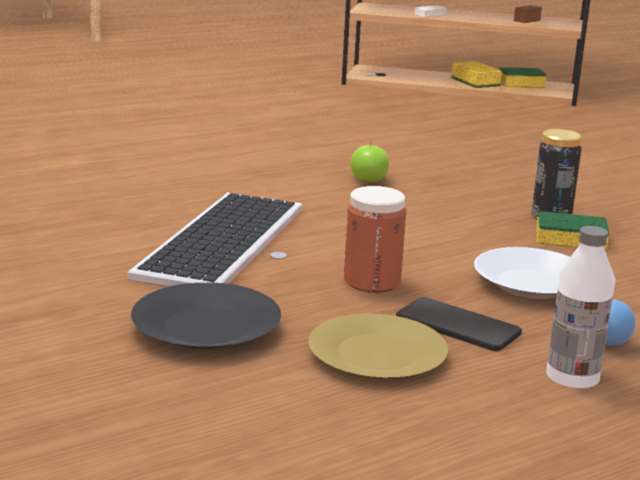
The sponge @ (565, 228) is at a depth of 1.62 m.
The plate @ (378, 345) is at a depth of 1.28 m.
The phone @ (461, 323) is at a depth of 1.34 m.
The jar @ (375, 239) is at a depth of 1.40 m.
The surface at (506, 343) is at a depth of 1.30 m.
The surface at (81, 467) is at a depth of 1.02 m.
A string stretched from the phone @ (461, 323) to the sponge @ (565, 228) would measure 0.36 m.
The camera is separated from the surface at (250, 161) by 1.96 m.
